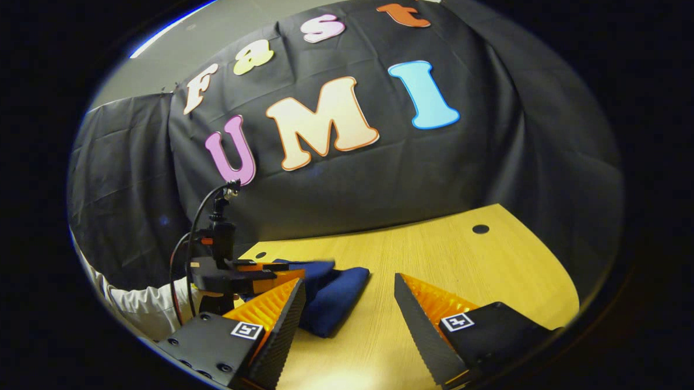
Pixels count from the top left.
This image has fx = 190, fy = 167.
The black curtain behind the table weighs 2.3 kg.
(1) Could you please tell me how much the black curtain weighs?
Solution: 2.3 kg
(2) distance camera pixel (356,116)
Solution: 575 mm.
(3) Compute the norm of the vector from the point at pixel (337,293) to pixel (372,261).
Solution: 172 mm.
(4) Give me the depth of the point at pixel (337,293).
Solution: 376 mm.
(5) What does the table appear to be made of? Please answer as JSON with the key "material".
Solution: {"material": "wood"}
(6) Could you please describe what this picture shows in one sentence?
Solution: A wide-angle view from a gripper shows its two jaws over a light wooden table with a dark blue cloth and another gripper-like device on the left, in front of a black curtain with colourful letters spelling "Fast UMI".
(7) For this image, is pixel (212,174) less than 1000 mm away from the camera?
Solution: Yep.
